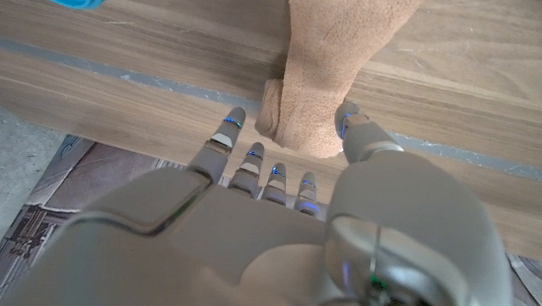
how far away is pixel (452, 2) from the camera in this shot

Its depth is about 11.6 centimeters.

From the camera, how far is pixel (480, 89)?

I'd say 15.2 centimeters.

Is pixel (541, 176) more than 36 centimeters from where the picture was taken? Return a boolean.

false

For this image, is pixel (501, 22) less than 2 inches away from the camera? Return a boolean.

false

